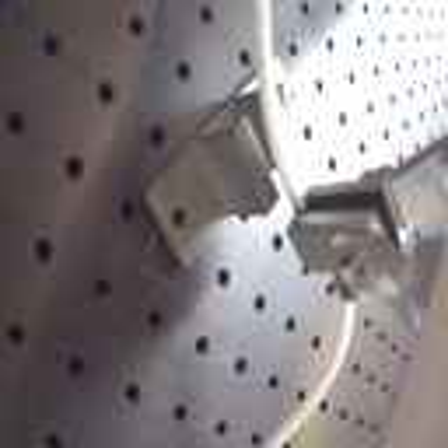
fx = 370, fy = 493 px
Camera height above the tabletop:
131 millimeters
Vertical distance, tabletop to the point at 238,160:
25 millimeters
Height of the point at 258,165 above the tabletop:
28 millimeters
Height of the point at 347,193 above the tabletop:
58 millimeters
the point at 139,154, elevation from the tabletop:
0 millimeters
